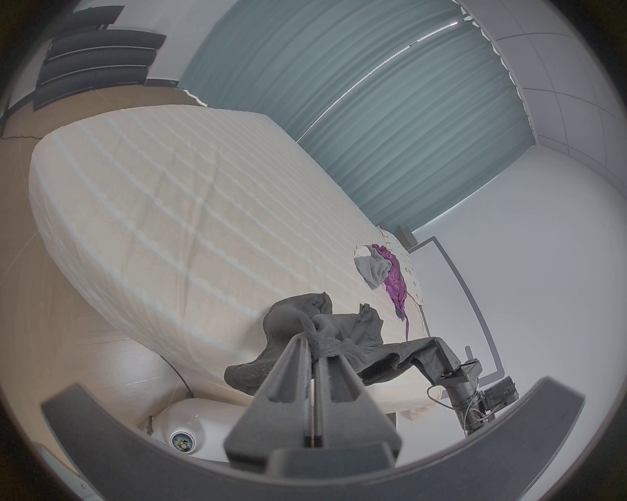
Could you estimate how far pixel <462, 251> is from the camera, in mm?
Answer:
1277 mm.
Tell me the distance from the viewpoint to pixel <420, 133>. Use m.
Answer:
1.275 m or so.
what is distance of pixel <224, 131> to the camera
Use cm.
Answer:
Pixel <224, 131> sits about 55.2 cm away.
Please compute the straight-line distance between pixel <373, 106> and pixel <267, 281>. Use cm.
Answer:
About 176.3 cm apart.
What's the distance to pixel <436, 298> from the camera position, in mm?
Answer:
1222 mm.
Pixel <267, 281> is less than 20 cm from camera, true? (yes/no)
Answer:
No.
